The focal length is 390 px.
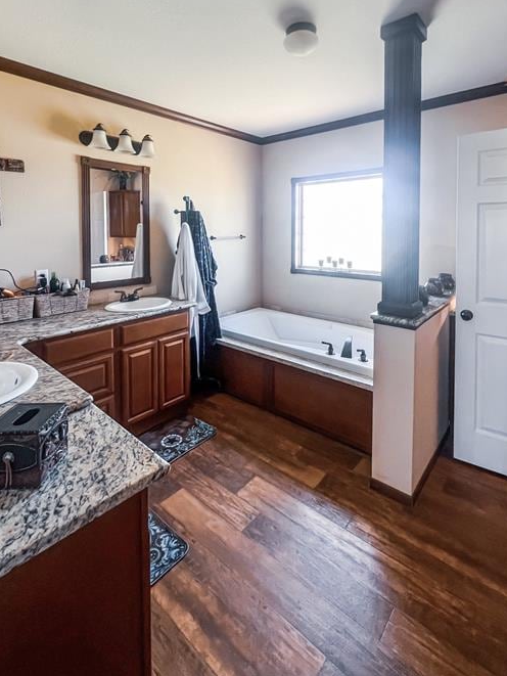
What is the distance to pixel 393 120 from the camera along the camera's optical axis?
6.22 feet

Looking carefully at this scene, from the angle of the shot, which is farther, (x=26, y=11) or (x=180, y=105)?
(x=180, y=105)

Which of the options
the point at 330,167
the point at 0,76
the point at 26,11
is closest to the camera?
the point at 26,11

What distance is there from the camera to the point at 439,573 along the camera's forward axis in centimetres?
169

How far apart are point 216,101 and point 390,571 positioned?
3.19 m

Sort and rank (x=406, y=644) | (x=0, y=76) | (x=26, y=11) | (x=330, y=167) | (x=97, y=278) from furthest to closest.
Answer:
(x=330, y=167) > (x=97, y=278) > (x=0, y=76) > (x=26, y=11) > (x=406, y=644)

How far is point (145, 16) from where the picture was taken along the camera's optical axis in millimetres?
1782

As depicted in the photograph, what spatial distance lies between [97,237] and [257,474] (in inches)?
79.3

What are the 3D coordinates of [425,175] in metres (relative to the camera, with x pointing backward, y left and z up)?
(-2.95, -1.35, 1.28)

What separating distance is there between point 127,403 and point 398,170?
7.13 feet

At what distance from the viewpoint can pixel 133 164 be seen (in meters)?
2.96

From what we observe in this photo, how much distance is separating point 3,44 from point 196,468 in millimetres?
2637

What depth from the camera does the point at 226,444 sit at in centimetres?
269

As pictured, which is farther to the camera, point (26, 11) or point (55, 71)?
point (55, 71)

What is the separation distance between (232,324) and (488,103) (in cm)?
264

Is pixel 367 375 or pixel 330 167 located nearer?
pixel 367 375

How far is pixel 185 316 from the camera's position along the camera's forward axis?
297 centimetres

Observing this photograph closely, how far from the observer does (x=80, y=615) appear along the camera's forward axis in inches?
33.4

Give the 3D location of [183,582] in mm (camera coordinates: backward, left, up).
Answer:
(-1675, 292, -1015)

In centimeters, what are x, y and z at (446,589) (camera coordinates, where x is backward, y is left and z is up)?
(-162, -79, -102)

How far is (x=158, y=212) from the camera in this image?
3.21 meters

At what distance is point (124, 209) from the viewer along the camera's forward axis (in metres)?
2.96

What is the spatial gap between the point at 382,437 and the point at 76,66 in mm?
2877
